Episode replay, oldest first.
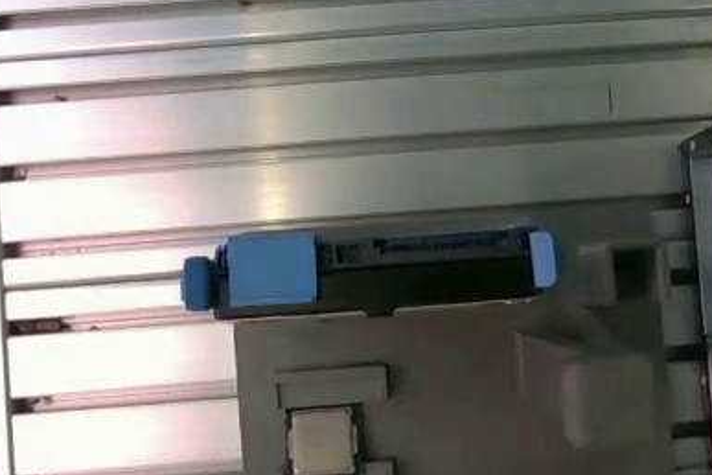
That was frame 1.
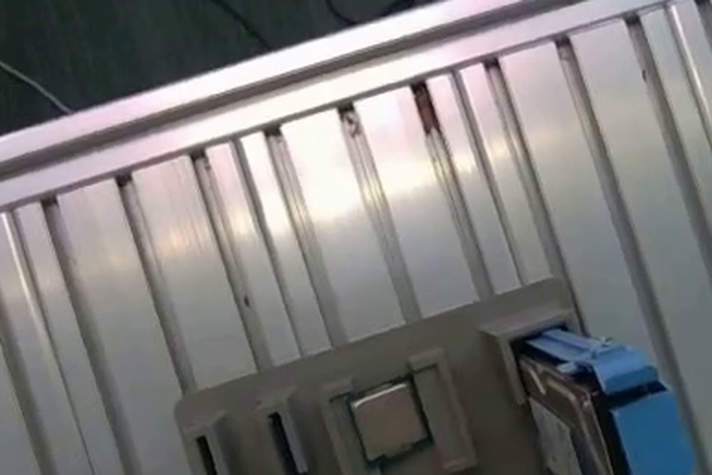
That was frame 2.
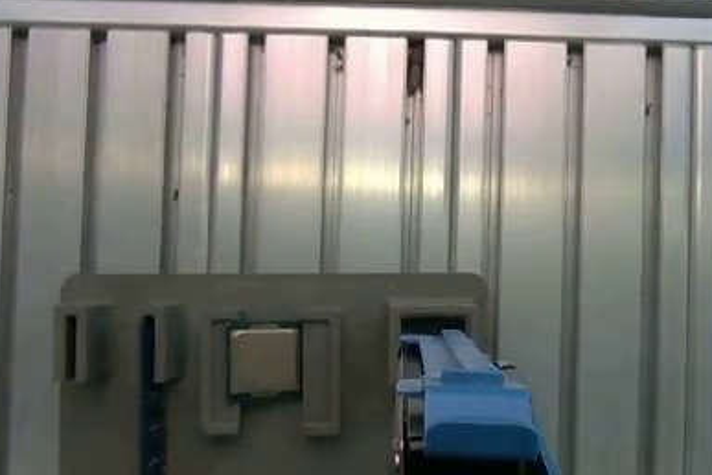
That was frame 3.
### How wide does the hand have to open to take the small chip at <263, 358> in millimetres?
around 32 mm

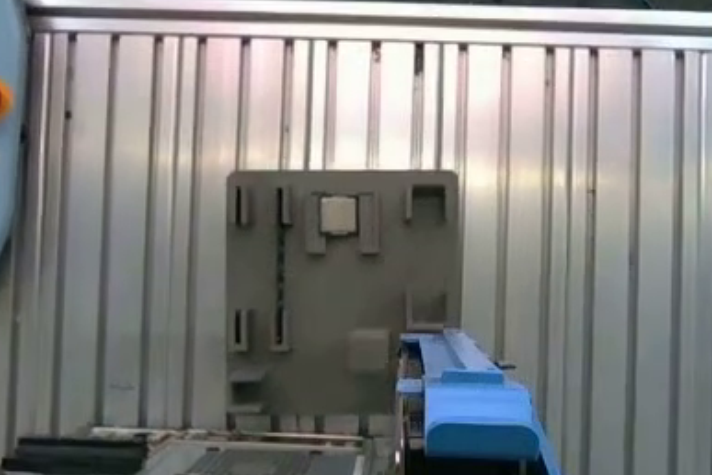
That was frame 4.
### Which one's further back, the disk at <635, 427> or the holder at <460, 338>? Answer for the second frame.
the holder

